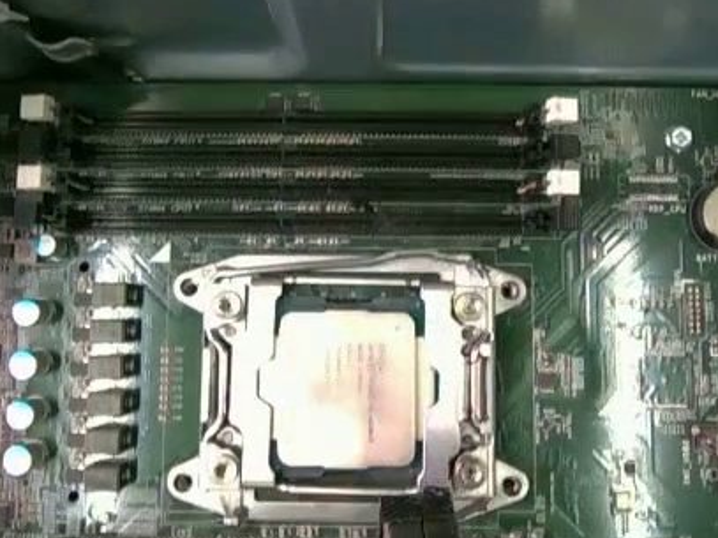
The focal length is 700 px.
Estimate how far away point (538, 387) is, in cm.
20.3
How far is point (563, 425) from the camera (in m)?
0.202
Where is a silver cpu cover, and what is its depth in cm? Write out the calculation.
Position in the image: (348, 366)
Endpoints: (202, 391), (494, 386)
Apparent size = √((494 - 202)² + (391 - 386)²) = 292 px
Actual size ≈ 8.3 cm
Distance = focal length · actual size / apparent size = 700 · 8.3 / 292 = 19.9 cm
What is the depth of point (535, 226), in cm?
20.2
